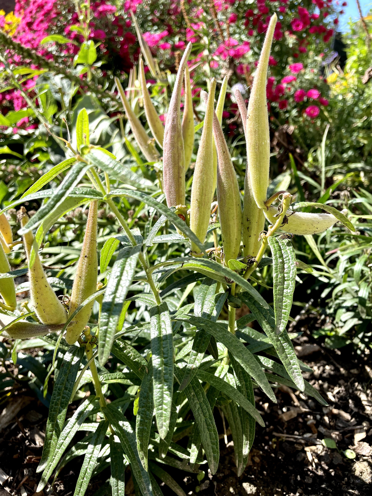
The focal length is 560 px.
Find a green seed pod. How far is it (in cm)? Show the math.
Pixel: (260, 124)
Endpoints: (257, 204), (275, 14)
Size in pixels = √((275 - 257)² + (204 - 14)²) = 191 px
Real size ≈ 11.3 cm
Distance from the camera = focal length × real size / size in pixels = 560 × 11.3 / 191 = 33.1 cm
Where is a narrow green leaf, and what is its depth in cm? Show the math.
Pixel: (161, 364)
Endpoints: (160, 305), (163, 438)
Size in pixels = √((163 - 160)² + (438 - 305)²) = 133 px
Real size ≈ 7.2 cm
Distance from the camera = focal length × real size / size in pixels = 560 × 7.2 / 133 = 30.3 cm
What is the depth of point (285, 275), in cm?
32.0
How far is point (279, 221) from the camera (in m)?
0.327
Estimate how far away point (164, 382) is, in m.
0.296
